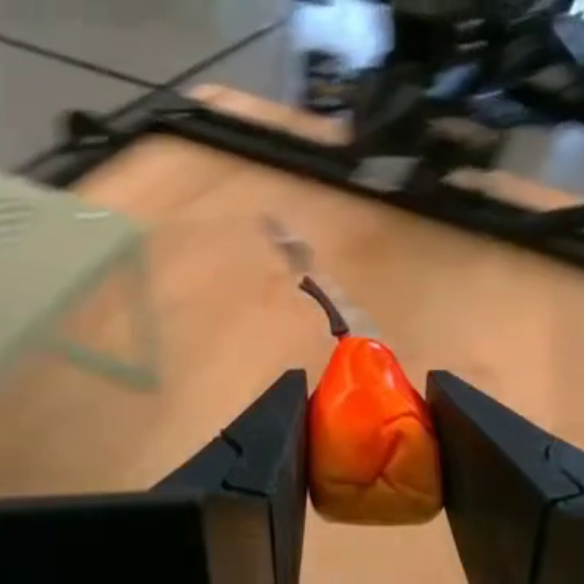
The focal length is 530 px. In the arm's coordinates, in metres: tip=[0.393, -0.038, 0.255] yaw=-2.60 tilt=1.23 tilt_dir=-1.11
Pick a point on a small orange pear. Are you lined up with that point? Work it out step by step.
Small orange pear: pixel (369, 433)
Spot straight below the gripper: (368, 388)
Gap right in the picture ≈ -0.004 m
Gap up in the picture ≈ -0.019 m
Picture right, in the arm's axes = (cos(yaw), sin(yaw)) = (cos(-2.60), sin(-2.60)) = (-0.857, -0.516)
Picture up, in the arm's axes = (-sin(yaw), cos(yaw)) = (0.516, -0.857)
Move = gap right × picture right + gap up × picture up = -0.004 × (-0.857, -0.516) + (-0.019) × (0.516, -0.857) = (-0.006, 0.018) m
New position = tip + move = (0.393, -0.038) + (-0.006, 0.018) = (0.387, -0.020) m
Distance to move = √((-0.006)² + 0.018²) = 0.019 m
Lined up (within 0.02 m)? 0.019 < 0.02, so yes
